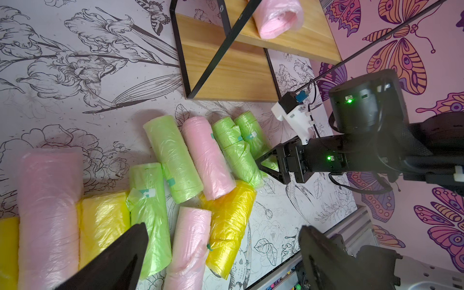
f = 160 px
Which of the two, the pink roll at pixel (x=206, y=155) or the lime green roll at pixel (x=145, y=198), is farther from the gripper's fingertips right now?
pink roll
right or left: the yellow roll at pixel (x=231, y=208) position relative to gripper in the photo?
right
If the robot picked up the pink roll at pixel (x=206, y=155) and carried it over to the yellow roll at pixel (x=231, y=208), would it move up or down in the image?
down
